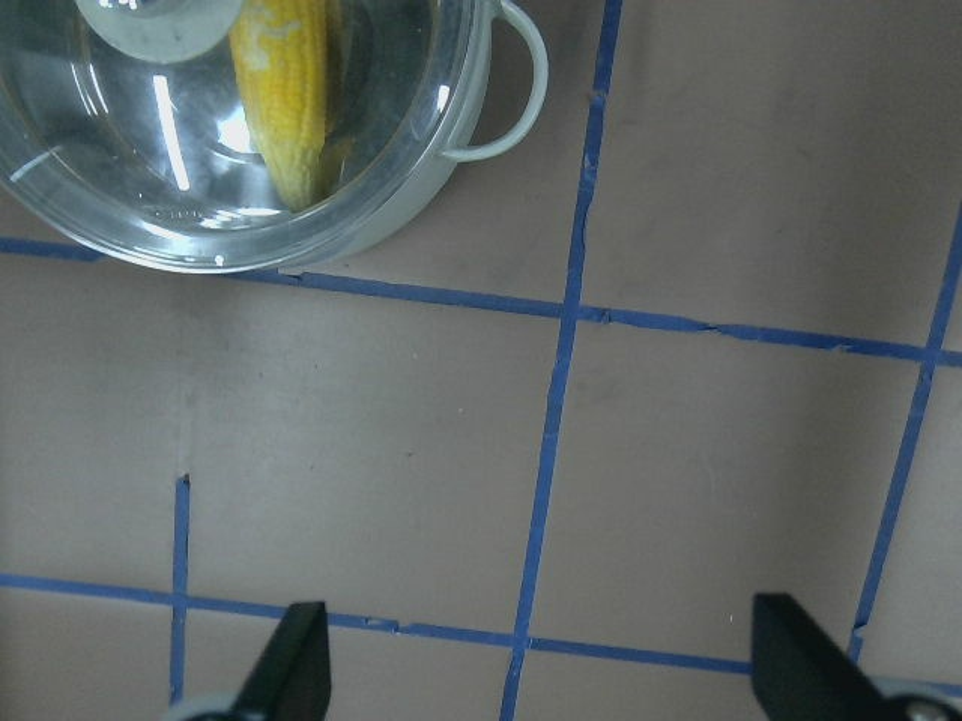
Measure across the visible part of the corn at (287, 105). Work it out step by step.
True size ~ 4.0 cm
Opposite edges: (244, 105), (326, 105)
Apparent size = 326 - 244 = 82 px
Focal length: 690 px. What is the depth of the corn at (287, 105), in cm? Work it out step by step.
Distance from the camera = focal length * true size / apparent size = 690 * 4.0 / 82 = 33.7 cm
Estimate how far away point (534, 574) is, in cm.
48.5
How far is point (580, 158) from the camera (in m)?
0.429
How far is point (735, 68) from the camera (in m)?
0.417
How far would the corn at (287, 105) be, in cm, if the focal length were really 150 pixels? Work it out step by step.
Distance from the camera = focal length * true size / apparent size = 150 * 4.0 / 82 = 7.3 cm
